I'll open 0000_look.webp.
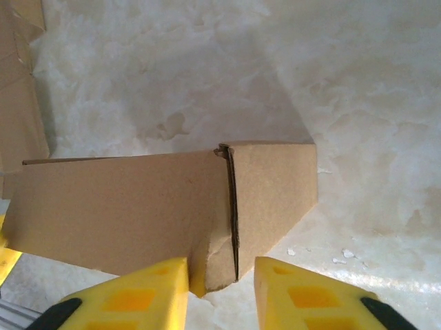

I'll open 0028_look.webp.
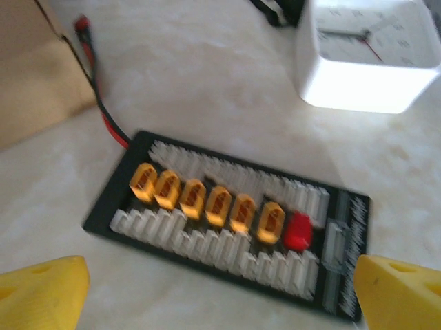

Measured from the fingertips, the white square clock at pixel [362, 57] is 174mm away.
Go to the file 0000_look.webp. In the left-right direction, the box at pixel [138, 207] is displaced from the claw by 37mm to the left.
